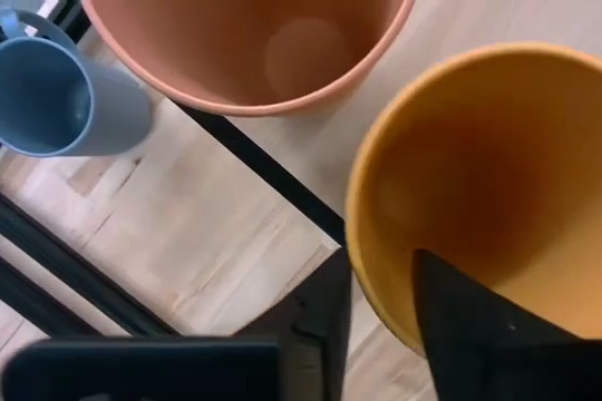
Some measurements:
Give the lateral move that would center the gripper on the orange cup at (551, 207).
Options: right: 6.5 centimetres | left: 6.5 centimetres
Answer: right: 6.5 centimetres
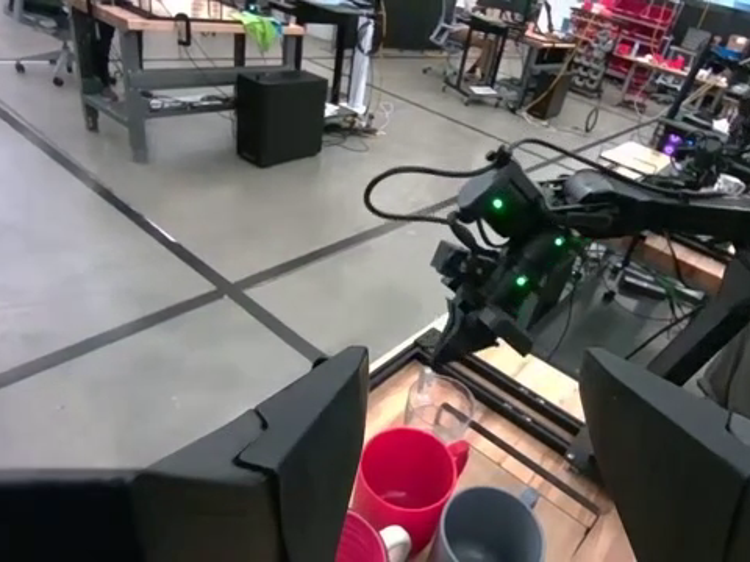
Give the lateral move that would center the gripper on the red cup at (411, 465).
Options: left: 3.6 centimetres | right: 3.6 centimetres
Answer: left: 3.6 centimetres
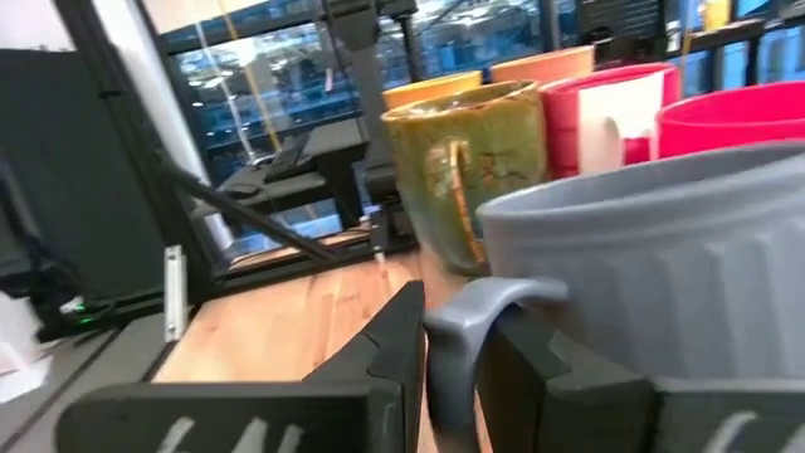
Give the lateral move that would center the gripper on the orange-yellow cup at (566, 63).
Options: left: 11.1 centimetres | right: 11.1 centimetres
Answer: right: 11.1 centimetres
